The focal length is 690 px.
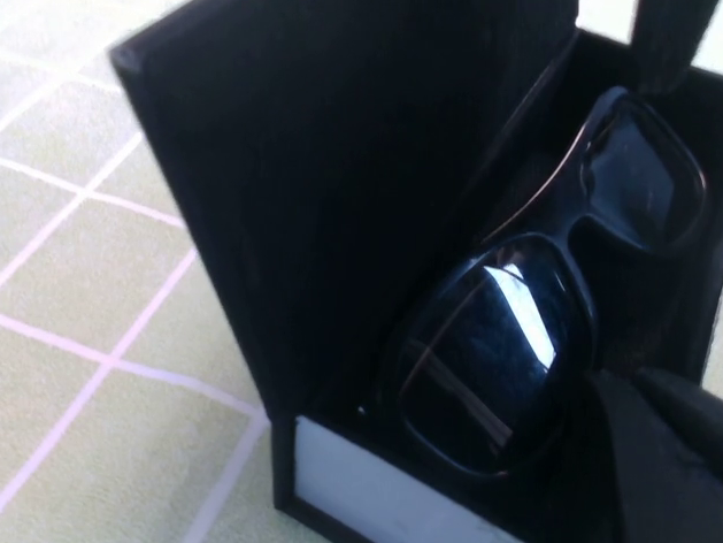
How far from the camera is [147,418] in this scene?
0.514 ft

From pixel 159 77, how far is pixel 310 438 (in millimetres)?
70

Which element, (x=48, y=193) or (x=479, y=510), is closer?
(x=479, y=510)

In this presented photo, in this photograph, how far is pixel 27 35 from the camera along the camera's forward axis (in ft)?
0.833

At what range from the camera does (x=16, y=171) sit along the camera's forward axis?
0.206m

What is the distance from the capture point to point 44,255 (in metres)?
0.186

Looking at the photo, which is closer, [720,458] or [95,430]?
[720,458]

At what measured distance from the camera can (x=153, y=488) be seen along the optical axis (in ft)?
0.479

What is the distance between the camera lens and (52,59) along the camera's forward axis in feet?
0.804

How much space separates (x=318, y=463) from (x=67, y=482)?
0.199ft

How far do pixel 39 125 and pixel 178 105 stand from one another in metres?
0.177

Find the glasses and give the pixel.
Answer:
(533,328)

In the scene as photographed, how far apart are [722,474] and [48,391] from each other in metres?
0.137

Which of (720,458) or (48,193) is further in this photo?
(48,193)

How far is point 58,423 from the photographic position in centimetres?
15.4

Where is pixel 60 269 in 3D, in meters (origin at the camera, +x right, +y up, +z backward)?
(-0.079, 0.000, -0.183)

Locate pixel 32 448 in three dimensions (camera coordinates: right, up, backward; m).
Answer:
(-0.071, -0.038, -0.150)

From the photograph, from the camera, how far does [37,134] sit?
0.715ft
